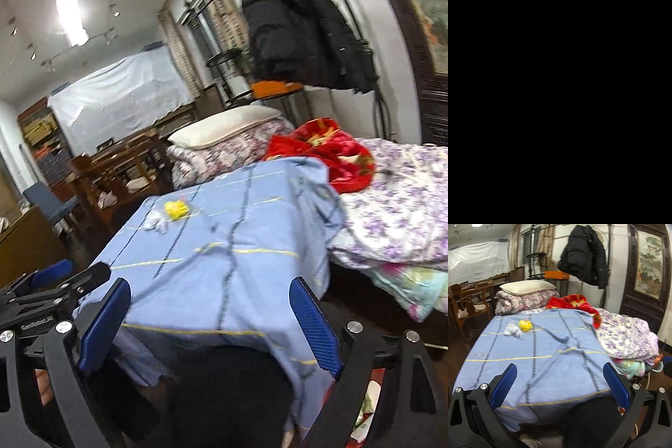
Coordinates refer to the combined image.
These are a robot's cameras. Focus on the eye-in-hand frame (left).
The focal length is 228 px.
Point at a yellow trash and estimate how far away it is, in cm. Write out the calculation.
Location: (176, 210)
Edge pixels: (167, 213), (188, 206)
Apparent size = sqrt((188 - 167)**2 + (213 - 206)**2) = 22 px
Physical size ~ 5.7 cm
Depth = focal length * physical size / apparent size = 228 * 5.7 / 22 = 59.1 cm
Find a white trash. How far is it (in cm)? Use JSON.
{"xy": [157, 223], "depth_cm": 55.4}
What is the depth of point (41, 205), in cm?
209.5
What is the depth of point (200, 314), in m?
0.284
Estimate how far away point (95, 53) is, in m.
2.461
